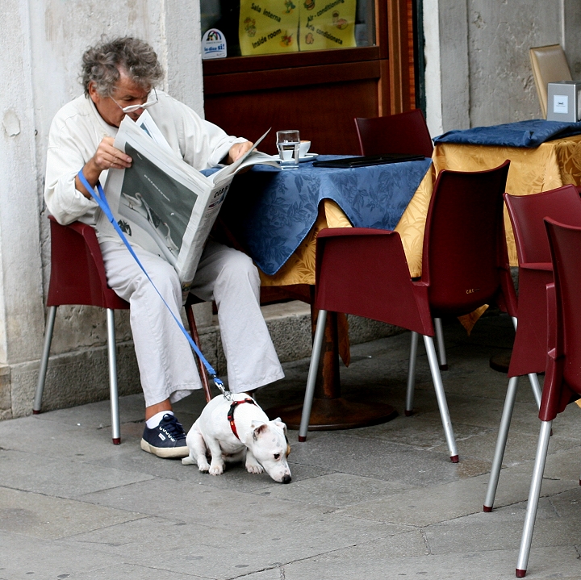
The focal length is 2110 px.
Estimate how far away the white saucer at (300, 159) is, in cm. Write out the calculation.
Edge pixels: (273, 158), (318, 155)
Real size ≈ 19.6 cm
Size in the image = √((318 - 273)² + (158 - 155)²) = 45 px
Distance from the camera = focal length · real size / size in the image = 2110 · 19.6 / 45 = 919.0 cm
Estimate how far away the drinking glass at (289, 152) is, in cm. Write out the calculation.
Edge pixels: (287, 130), (289, 169)
Real size ≈ 16.1 cm
Size in the image = √((289 - 287)² + (169 - 130)²) = 39 px
Distance from the camera = focal length · real size / size in the image = 2110 · 16.1 / 39 = 871.1 cm
